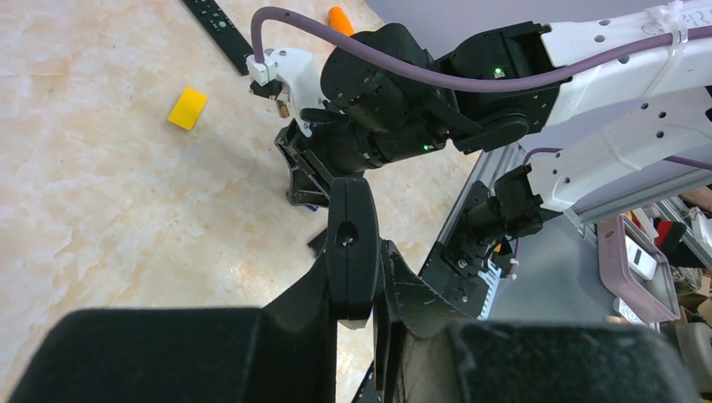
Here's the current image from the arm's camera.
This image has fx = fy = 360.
I'm trying to figure out if pixel (51, 132) or pixel (299, 206) is closer to the camera. Which? Answer: pixel (51, 132)
how far between pixel (685, 213) and pixel (51, 132) Answer: 152.0 cm
Tell me the distance from the camera to pixel (545, 139). Answer: 77.6 cm
Need depth of pixel (149, 281) from the camera. Answer: 33.3 cm
At what distance from the camera does pixel (506, 23) appear? Answer: 66.7 cm
is pixel (685, 213) more distant from the lens than pixel (52, 176) Answer: yes
